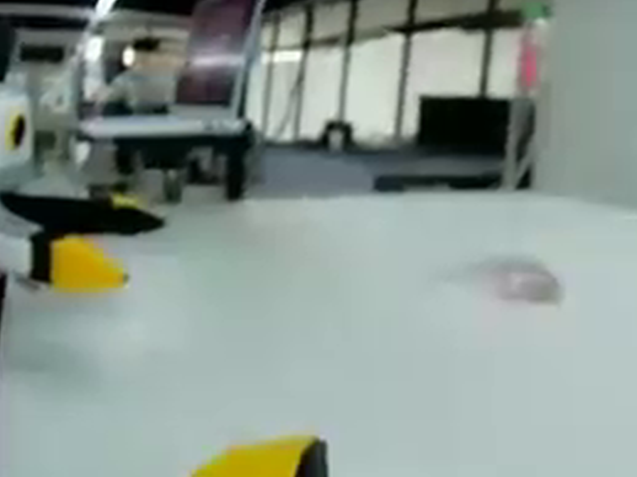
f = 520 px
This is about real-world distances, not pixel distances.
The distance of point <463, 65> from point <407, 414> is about 4.315 metres.
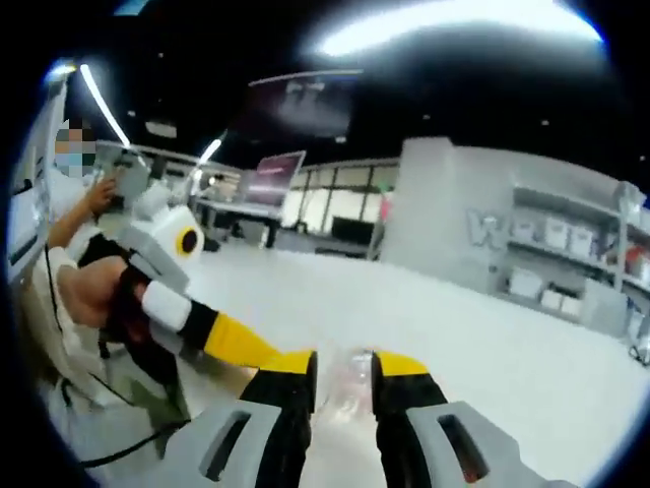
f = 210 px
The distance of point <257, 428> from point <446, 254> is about 2.938 metres.
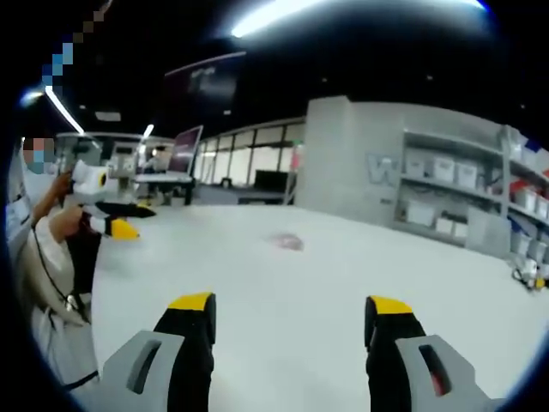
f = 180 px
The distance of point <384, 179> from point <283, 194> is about 1.734 metres.
